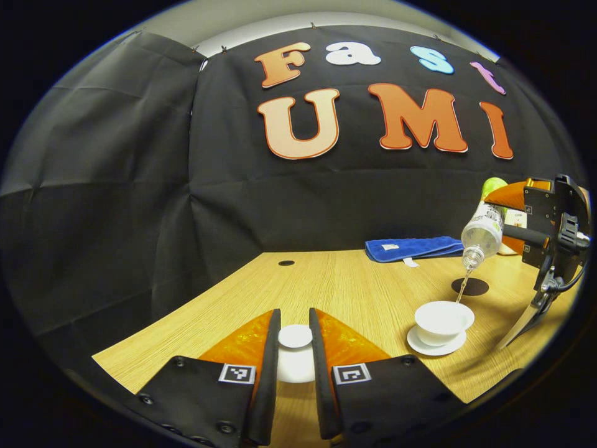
Comparing pixel <370, 251> and the white teacup lid at pixel <295, 356>, the more distant object is pixel <370, 251>.
The folded blue cloth at pixel <413, 247> has a depth from the camera of 627 millimeters.
The direct distance between the white teacup lid at pixel <295, 356> and the wooden tabletop at pixel <329, 286> works out to 422 millimeters.
In the depth comparison of the wooden tabletop at pixel <329, 286> and pixel <343, 113>, the closer one is the wooden tabletop at pixel <329, 286>.
